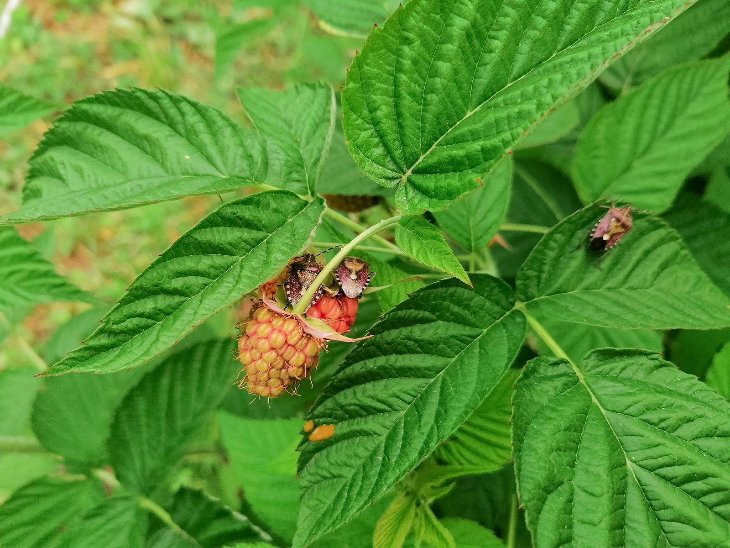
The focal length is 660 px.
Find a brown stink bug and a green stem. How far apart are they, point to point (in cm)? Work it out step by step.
Brown stink bug: at (302, 279), depth: about 14.4 cm
Green stem: at (339, 259), depth: about 13.9 cm
Gap across the image: about 0.9 cm
Depth gap = 14.4 - 13.9 = 0.5 cm
Distance = sqrt(gap across the image^2 + depth gap^2) = sqrt(0.9^2 + 0.5^2) = 1.0 cm
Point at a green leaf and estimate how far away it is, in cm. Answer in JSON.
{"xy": [199, 278], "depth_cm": 13.2}
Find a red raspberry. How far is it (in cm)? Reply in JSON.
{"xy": [276, 352], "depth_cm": 13.9}
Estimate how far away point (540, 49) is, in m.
0.127
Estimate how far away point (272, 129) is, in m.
0.161
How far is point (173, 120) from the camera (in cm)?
15.0
